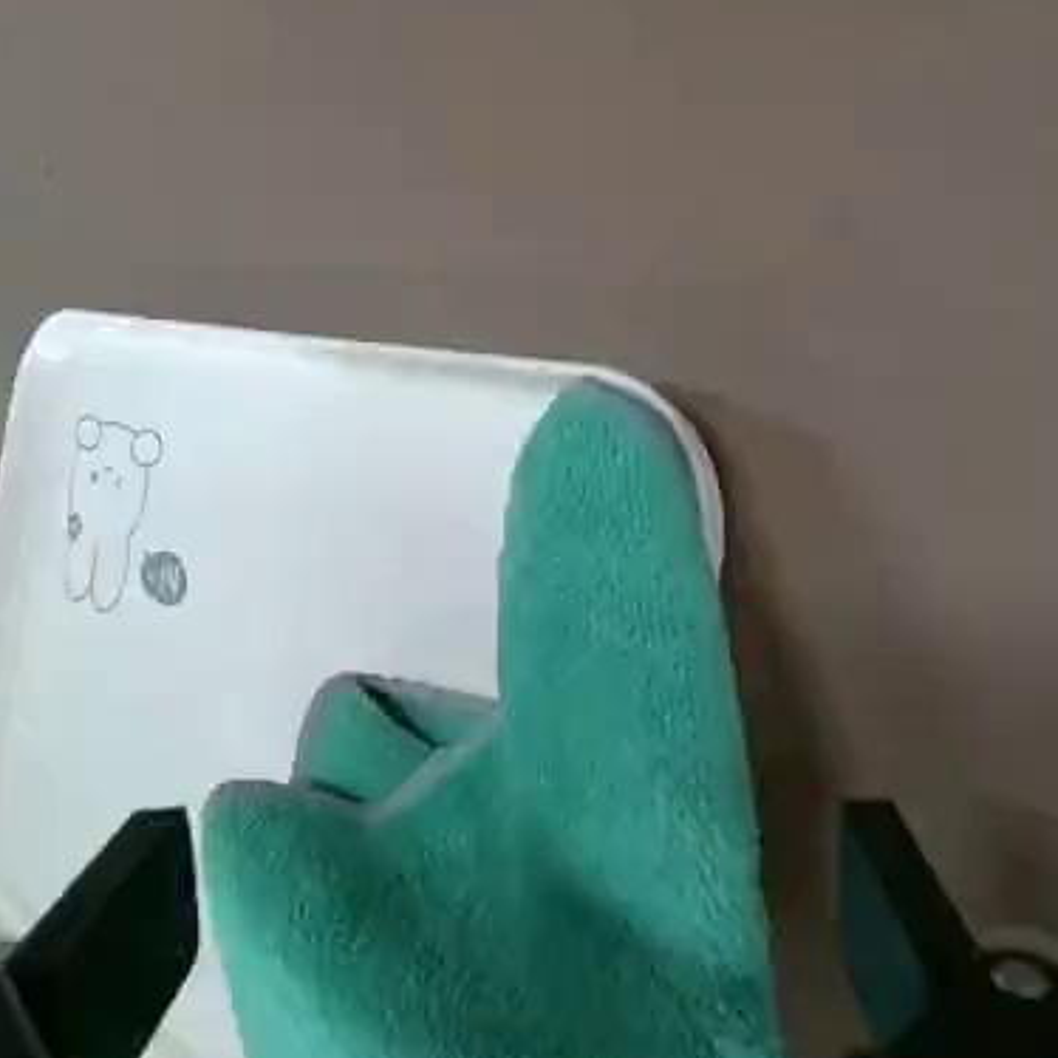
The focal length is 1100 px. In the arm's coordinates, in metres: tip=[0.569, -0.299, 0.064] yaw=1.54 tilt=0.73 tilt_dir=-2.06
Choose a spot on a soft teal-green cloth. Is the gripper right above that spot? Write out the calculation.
Soft teal-green cloth: pixel (504, 903)
Where the gripper would land: (648, 785)
Offset right in the image ≈ -0.033 m
Offset up in the image ≈ -0.023 m
Image right, in the arm's axes = (cos(yaw), sin(yaw)) = (cos(1.54), sin(1.54)) = (0.031, 1.000)
Image up, in the arm's axes = (-sin(yaw), cos(yaw)) = (-1.000, 0.031)
Move = offset right * image right + offset up * image up = -0.033 * (0.031, 1.000) + (-0.023) * (-1.000, 0.031) = (0.022, -0.034) m
New position = tip + move = (0.569, -0.299) + (0.022, -0.034) = (0.591, -0.333) m
Distance to move = sqrt(0.022^2 + (-0.034)^2) = 0.040 m
Lined up (within 0.02 m)? 0.040 >= 0.02, so no
